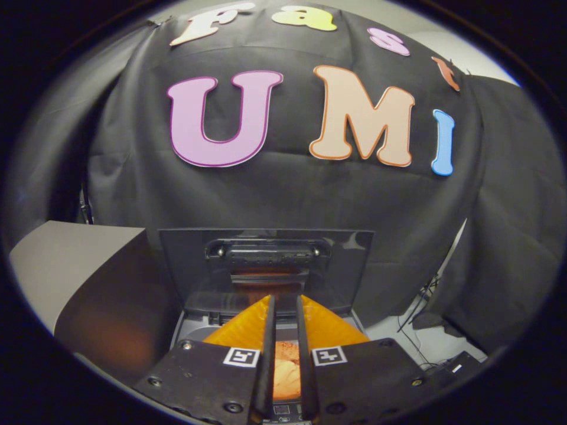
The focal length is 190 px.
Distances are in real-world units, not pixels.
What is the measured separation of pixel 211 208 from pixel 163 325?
1.183ft

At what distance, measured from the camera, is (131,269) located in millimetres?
193

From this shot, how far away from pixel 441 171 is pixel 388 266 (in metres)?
0.468

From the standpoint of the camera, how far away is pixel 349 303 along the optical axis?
1.151ft

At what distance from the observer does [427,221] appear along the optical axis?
23.03 inches

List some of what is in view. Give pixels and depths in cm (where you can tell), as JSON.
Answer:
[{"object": "bunched orange cloth", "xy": [286, 372]}, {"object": "dark handle bar", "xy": [269, 255], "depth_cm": 27.4}, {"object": "washing machine", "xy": [193, 328], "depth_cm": 28.8}]

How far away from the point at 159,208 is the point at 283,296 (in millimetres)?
448

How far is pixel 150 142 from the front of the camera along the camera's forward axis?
41.4 cm

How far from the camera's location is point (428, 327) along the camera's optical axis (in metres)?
0.939

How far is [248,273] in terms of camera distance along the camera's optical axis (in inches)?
11.45

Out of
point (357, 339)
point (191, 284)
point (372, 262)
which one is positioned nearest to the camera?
point (357, 339)

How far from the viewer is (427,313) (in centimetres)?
93.5

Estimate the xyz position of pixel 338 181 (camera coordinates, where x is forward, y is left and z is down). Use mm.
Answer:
(493, -144, -95)

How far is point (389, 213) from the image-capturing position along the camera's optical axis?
551 millimetres

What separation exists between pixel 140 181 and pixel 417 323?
1893mm

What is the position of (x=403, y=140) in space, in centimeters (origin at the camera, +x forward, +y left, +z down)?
(44.8, -34.5, -24.7)

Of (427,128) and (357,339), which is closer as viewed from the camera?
(357,339)

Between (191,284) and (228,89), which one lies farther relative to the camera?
(228,89)
